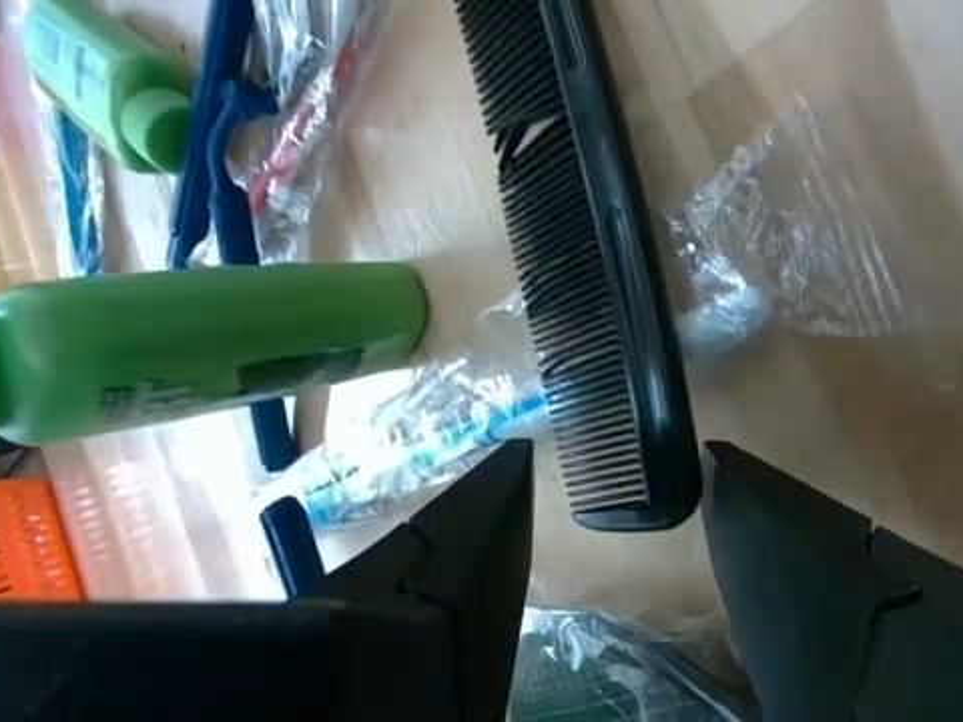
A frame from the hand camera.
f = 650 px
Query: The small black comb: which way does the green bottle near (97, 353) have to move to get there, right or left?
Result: Right
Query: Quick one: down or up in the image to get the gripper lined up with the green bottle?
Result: Up
